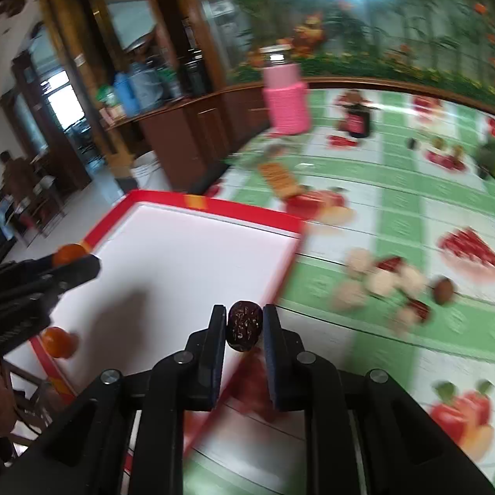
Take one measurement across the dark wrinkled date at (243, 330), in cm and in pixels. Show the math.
Physical size ≈ 2.8 cm
Opposite edges: (241, 352), (248, 300)
Size in the image = √((248 − 241)² + (352 − 300)²) = 52 px
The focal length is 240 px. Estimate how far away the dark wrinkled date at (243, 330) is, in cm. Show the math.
Depth = focal length × physical size / size in the image = 240 × 2.8 / 52 = 12.9 cm
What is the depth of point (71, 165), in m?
2.684
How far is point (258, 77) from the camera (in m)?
1.056
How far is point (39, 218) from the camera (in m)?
2.378
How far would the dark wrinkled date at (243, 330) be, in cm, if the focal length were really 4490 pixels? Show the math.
Depth = focal length × physical size / size in the image = 4490 × 2.8 / 52 = 241.8 cm
